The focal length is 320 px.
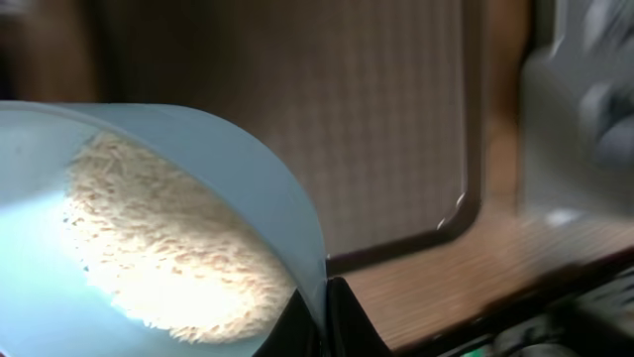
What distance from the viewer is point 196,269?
0.12 metres

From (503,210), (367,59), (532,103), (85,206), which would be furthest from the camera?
(503,210)

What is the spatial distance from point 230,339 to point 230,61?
179 mm

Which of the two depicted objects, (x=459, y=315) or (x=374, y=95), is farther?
(x=459, y=315)

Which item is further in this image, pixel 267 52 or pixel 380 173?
pixel 380 173

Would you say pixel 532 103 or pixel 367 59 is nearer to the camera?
pixel 367 59

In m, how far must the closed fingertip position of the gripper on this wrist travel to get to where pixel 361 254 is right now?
0.20

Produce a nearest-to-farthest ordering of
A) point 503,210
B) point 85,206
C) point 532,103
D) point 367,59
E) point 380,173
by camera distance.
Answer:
point 85,206
point 367,59
point 380,173
point 532,103
point 503,210

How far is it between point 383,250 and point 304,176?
0.345 feet

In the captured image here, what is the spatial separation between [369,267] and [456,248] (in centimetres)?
10.2

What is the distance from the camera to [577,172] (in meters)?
0.28

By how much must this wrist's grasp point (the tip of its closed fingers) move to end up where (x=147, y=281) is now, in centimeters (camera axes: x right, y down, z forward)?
(-6.7, 0.7, 3.1)

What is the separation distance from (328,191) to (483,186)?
0.16 meters

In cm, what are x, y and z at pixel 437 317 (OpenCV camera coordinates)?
(12.5, 14.7, 33.8)

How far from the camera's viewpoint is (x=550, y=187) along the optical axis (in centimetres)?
30.8

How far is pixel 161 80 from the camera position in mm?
216

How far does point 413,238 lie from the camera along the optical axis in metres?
0.31

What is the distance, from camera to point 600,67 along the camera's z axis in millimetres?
253

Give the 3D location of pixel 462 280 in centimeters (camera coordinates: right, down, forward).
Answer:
(15.1, 10.7, 33.8)

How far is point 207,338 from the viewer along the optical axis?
131 mm

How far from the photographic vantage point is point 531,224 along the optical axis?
0.35 metres

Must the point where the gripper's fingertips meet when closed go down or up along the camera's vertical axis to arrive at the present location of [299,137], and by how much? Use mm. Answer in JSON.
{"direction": "up", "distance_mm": 66}

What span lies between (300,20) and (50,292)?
0.22 m

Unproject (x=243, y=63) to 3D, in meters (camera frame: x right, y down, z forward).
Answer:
(-0.054, -0.082, 0.230)

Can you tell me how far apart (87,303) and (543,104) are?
1.204ft

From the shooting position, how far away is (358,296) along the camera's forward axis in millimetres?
300

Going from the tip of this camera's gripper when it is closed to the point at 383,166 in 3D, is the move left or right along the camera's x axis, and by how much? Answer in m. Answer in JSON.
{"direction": "right", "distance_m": 0.057}
